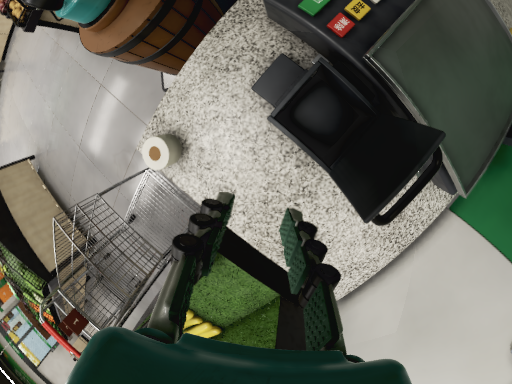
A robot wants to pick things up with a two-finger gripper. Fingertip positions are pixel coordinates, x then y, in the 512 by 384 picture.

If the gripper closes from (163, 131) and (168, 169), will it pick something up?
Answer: Yes

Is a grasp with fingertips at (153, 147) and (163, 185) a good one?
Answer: No

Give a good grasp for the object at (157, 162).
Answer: [[158, 130], [170, 171]]

